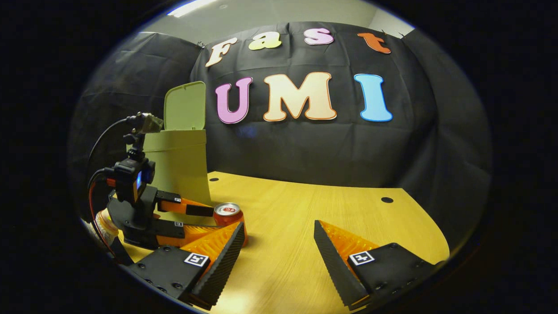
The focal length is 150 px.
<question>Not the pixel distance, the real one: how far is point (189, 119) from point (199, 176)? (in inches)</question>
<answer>9.1 inches or so.</answer>
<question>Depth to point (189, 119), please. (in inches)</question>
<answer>Estimated at 15.9 inches.</answer>
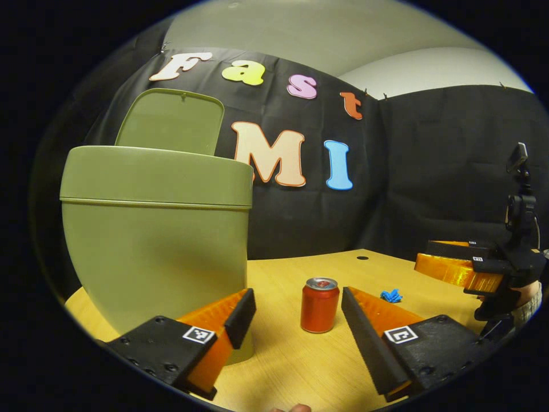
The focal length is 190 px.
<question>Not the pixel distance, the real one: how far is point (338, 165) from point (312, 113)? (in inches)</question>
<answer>12.9 inches or so.</answer>
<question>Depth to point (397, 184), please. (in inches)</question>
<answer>Estimated at 31.3 inches.</answer>
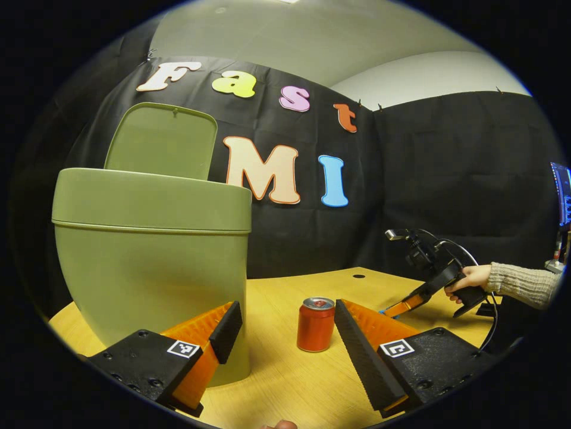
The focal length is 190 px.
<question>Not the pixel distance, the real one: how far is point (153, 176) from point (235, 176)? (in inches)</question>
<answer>23.3 inches or so.</answer>
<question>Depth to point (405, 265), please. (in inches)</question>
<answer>Estimated at 30.0 inches.</answer>
